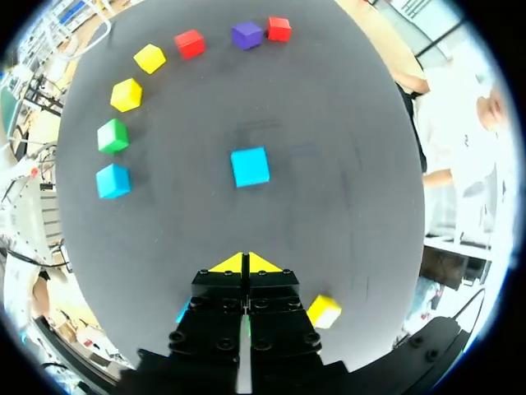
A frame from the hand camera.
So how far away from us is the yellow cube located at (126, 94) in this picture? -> 14.4 centimeters from the camera.
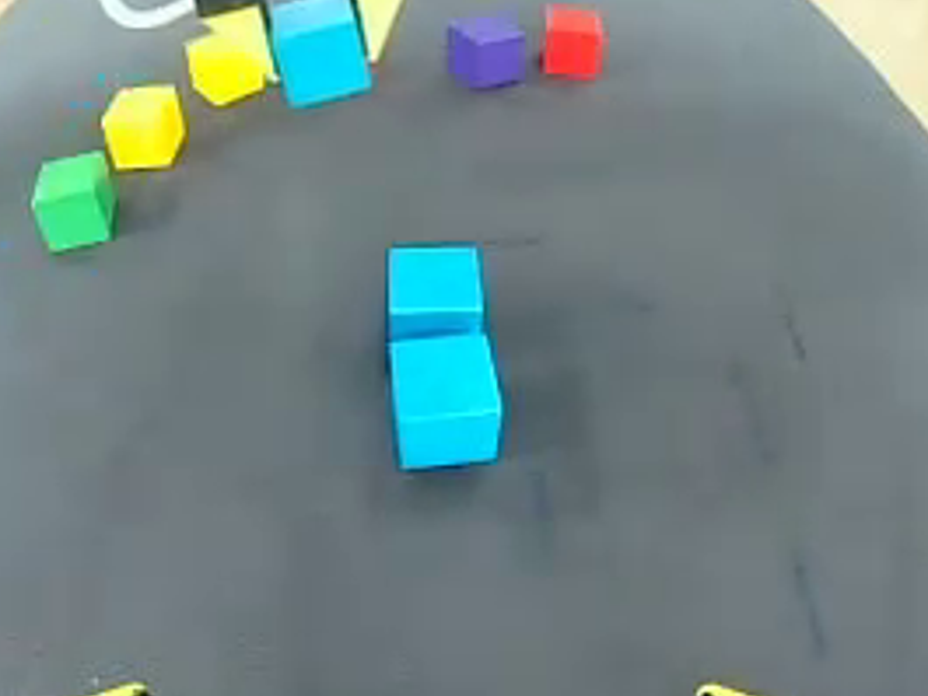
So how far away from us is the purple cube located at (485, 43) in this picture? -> 34.0 centimeters from the camera.
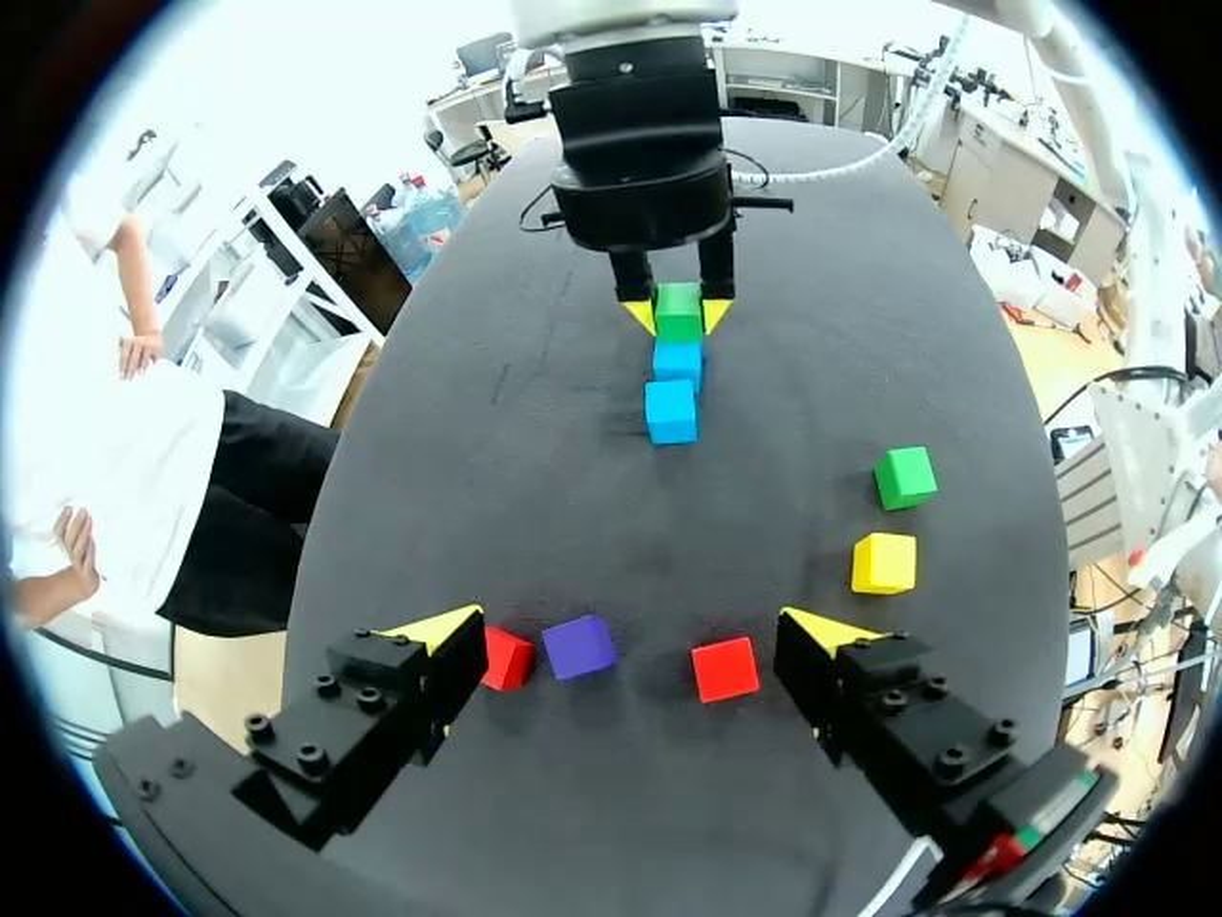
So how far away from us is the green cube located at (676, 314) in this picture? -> 24.1 centimeters from the camera.
